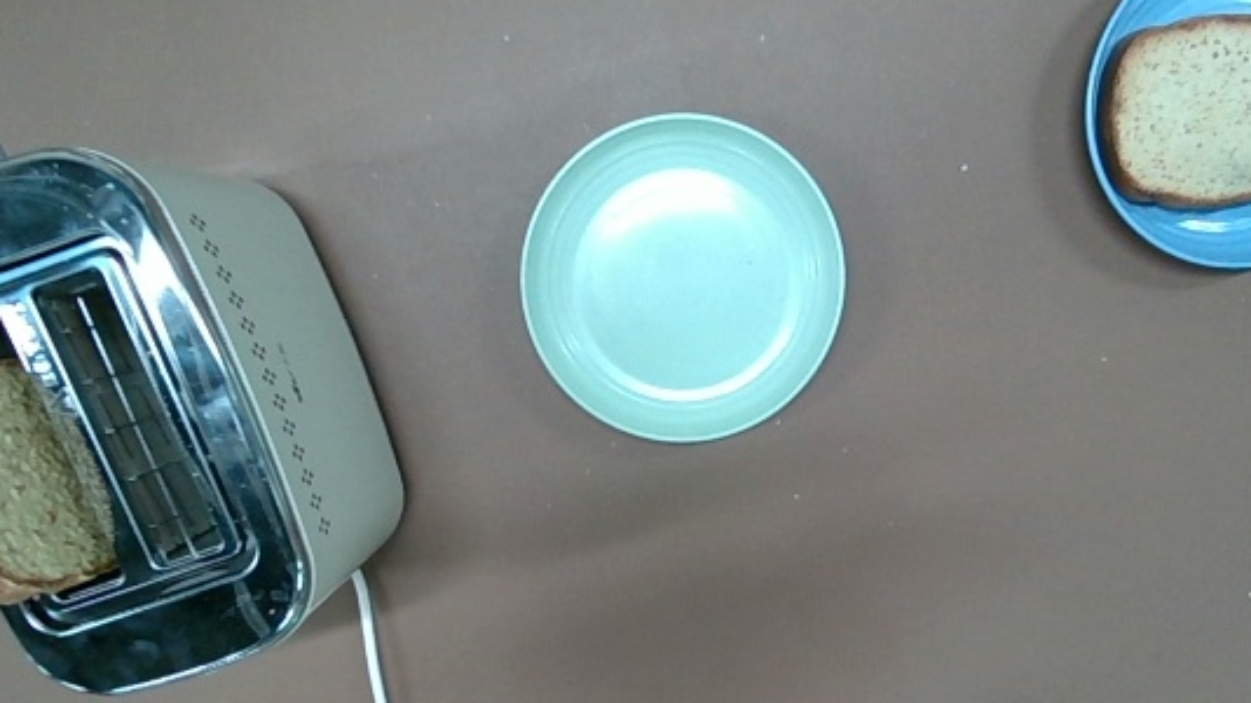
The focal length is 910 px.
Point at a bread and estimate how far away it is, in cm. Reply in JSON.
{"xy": [1224, 104], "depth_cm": 53.9}
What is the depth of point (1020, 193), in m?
0.573
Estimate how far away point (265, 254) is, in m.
0.493
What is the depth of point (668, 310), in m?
0.579
